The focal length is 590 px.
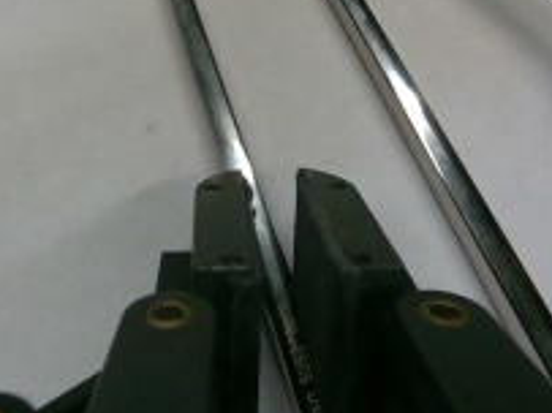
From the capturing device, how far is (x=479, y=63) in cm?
13.5

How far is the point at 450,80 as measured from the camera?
13.3 cm

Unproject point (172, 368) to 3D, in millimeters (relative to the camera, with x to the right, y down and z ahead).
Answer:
(-11, 16, 60)

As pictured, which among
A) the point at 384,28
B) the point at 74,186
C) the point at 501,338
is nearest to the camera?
the point at 501,338

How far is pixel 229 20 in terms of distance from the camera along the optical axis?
0.428 ft

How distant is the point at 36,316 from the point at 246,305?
51 mm

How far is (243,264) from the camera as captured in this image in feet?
0.244

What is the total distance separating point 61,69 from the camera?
0.398ft

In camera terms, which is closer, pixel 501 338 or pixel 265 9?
pixel 501 338

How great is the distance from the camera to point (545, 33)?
0.140 meters

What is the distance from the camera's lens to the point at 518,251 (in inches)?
4.81

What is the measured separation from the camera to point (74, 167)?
0.115 meters

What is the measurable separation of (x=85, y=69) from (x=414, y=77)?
72mm

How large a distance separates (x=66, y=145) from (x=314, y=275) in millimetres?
61

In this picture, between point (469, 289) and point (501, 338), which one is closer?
point (501, 338)

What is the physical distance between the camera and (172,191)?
116 mm

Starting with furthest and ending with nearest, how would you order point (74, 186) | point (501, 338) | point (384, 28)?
point (384, 28), point (74, 186), point (501, 338)

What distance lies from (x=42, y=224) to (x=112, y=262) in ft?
0.052

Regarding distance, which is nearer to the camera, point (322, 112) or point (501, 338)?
point (501, 338)

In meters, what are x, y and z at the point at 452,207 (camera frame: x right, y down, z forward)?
(0.035, 0.000, 0.123)

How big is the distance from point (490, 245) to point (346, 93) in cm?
4.3

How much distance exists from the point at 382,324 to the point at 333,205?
0.068ft

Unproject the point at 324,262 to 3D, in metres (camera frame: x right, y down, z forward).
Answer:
(0.006, 0.007, 0.081)
